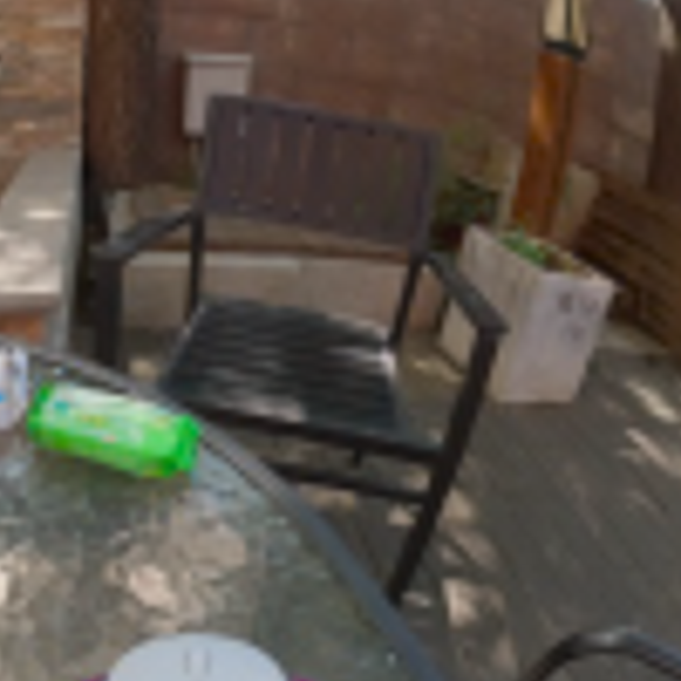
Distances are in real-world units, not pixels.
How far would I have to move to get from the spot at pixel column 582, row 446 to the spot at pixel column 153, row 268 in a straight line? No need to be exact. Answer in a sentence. A string stretched from the spot at pixel column 582, row 446 to the spot at pixel column 153, row 268 would measure 5 ft.
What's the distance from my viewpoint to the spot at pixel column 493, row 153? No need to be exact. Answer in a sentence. The estimated depth of the spot at pixel column 493, row 153 from the camera is 12 ft.
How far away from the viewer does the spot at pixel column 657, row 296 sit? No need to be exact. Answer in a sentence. From where the picture was taken, the spot at pixel column 657, row 296 is about 11 ft away.
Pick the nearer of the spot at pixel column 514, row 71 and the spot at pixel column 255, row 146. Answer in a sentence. Of the spot at pixel column 514, row 71 and the spot at pixel column 255, row 146, the lower depth value goes to the spot at pixel column 255, row 146.
